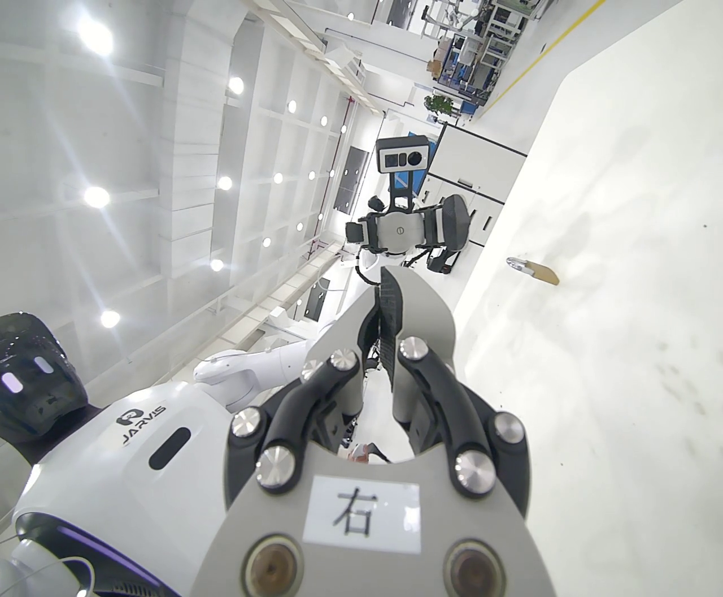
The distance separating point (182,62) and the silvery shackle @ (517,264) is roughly 143.6 inches.
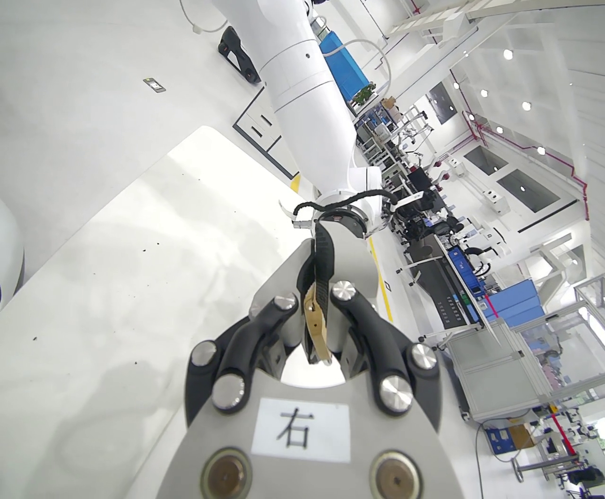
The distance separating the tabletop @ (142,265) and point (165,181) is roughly 6.6 inches.
